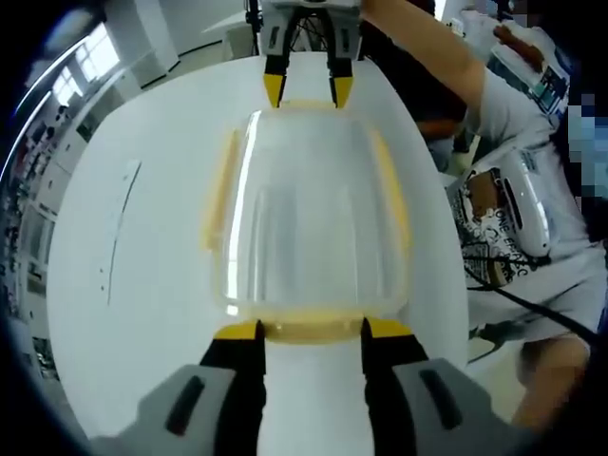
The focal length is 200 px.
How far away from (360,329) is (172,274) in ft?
0.784

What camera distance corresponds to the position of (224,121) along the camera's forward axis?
0.317 m

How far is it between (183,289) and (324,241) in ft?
0.610

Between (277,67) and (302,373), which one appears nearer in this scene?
(277,67)

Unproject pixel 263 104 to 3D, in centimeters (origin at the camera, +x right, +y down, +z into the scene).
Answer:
(-8.9, -24.1, 33.2)

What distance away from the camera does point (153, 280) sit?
8.30 inches

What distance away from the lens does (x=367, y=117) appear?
0.313 meters

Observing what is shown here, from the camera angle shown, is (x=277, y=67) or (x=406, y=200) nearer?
(x=277, y=67)

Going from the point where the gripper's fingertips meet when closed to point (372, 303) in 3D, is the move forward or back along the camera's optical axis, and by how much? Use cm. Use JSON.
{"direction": "forward", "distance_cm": 4.5}

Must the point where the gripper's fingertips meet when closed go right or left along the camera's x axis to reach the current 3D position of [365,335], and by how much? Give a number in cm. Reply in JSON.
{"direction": "right", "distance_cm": 3.1}

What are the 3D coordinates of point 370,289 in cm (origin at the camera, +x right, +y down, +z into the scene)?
(5.7, 5.8, 17.5)

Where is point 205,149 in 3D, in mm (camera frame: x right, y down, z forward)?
(-176, -132, 291)

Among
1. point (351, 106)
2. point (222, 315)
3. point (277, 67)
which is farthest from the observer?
point (351, 106)

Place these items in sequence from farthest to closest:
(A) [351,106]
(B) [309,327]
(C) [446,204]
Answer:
(A) [351,106]
(C) [446,204]
(B) [309,327]

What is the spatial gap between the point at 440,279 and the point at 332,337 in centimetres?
18.5

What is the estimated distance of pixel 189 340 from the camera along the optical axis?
18.5 cm

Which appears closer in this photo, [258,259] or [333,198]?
[258,259]

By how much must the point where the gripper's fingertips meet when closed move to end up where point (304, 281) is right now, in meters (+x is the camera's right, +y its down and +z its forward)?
(-0.002, -0.001, 0.054)

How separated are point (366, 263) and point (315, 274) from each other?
0.049m

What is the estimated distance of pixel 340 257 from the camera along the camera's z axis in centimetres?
18.6

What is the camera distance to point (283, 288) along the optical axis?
176 millimetres

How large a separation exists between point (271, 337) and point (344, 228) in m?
0.125

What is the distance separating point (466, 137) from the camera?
1.095 metres

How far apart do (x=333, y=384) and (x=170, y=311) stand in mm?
219

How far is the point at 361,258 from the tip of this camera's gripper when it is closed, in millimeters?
83

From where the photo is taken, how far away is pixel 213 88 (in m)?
0.377

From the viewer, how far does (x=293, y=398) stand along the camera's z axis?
16.3 cm
